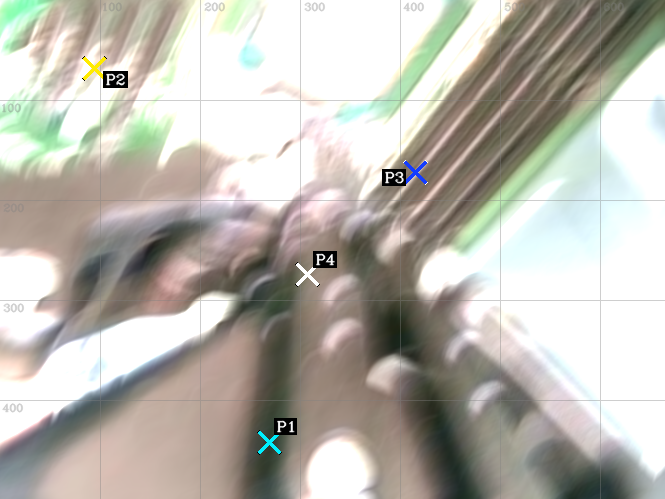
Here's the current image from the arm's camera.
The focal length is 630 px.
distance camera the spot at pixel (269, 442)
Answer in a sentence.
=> The spot at pixel (269, 442) lies at roughly 66 mm from the camera.
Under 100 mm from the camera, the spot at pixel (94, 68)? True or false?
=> False.
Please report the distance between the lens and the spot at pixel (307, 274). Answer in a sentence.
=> The distance from the camera to the spot at pixel (307, 274) is 92 mm.
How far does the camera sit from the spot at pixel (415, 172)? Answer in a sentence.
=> The z-distance from the camera to the spot at pixel (415, 172) is 222 mm.
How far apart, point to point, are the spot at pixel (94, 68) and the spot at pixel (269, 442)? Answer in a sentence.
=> Measured in 3D, the distance from the spot at pixel (94, 68) to the spot at pixel (269, 442) is 158 mm.
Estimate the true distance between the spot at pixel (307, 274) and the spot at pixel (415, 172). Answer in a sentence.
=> Going straight from the spot at pixel (307, 274) to the spot at pixel (415, 172) covers 137 mm.
